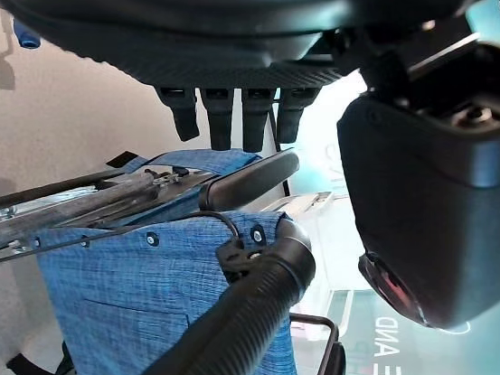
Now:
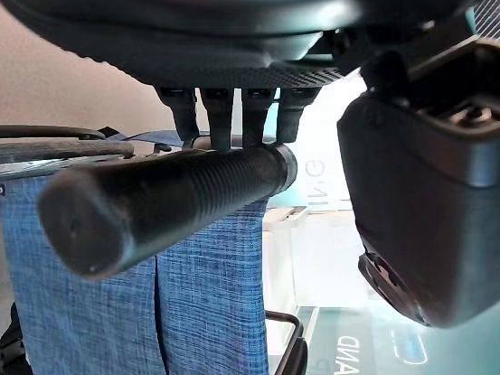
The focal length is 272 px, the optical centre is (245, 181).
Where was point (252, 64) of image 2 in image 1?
on the gripper
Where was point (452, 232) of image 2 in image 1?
on the gripper
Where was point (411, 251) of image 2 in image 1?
on the gripper
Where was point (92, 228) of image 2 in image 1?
moved
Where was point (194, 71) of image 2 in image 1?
on the gripper
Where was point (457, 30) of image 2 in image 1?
on the gripper
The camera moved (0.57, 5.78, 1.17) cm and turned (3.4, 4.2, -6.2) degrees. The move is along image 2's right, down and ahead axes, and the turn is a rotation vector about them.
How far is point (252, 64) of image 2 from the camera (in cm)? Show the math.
In image 1: it moves with the camera, so can't triangulate
Depth by eye: about 6.5 cm
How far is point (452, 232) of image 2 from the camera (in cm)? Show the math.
In image 1: it moves with the camera, so can't triangulate
Depth by eye: about 6.2 cm
